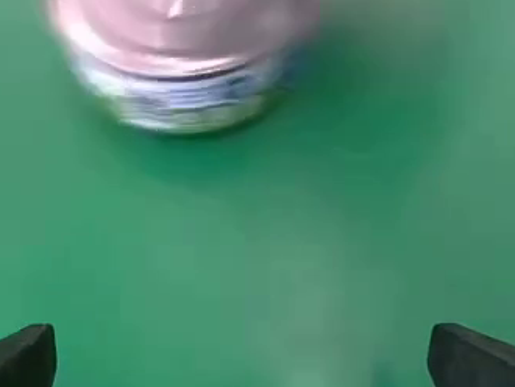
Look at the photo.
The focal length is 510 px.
How much left-right adjustment before the fingers are lined up with the can at (x=177, y=41)? Use a full sentence. The horizontal offset in the image from the tool tip to the can at (x=177, y=41) is 17 millimetres left.
According to the camera on the gripper, do we move up or down to point at the can at (x=177, y=41)? Use a full sentence. As shown by the wrist cam, the gripper reaches the can at (x=177, y=41) in aim by moving up.
What forward advance puts the fingertips level with the can at (x=177, y=41)? Use a full sentence. Along the gripper's pointing direction, the can at (x=177, y=41) lies ahead of the fingertips by 56 millimetres.
